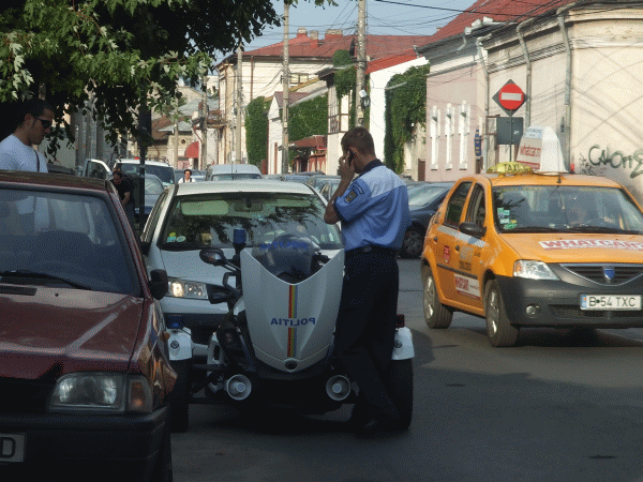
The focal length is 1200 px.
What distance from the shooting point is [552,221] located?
38.4ft

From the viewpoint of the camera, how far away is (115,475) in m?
4.34

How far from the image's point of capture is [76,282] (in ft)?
17.7

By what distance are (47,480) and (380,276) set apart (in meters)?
3.07

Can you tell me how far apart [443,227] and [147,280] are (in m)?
7.82

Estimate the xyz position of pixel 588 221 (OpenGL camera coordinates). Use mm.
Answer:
(2628, 195, -11766)

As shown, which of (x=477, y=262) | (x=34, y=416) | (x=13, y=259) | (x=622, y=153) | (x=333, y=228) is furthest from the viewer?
(x=622, y=153)

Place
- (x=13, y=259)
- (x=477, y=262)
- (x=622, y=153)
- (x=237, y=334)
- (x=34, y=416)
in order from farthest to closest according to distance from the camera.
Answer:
(x=622, y=153)
(x=477, y=262)
(x=237, y=334)
(x=13, y=259)
(x=34, y=416)

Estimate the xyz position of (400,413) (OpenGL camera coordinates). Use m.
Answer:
(0.47, -1.04, -7.17)

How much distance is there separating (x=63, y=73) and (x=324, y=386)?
7924 mm

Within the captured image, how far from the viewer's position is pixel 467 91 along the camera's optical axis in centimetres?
4625

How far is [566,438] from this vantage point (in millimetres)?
7039

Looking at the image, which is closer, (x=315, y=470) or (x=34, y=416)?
(x=34, y=416)

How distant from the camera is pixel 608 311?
35.3 feet

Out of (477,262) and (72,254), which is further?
(477,262)

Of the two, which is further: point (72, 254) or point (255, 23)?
point (255, 23)

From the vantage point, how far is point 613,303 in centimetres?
1076

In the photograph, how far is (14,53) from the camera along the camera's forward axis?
12.2 m

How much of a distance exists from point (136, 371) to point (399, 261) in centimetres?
2032

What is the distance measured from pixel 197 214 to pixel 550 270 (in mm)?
3268

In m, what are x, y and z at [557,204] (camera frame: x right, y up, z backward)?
(2.35, 0.37, -11.88)

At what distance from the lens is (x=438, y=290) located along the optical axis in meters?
12.9

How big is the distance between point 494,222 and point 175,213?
3.48m
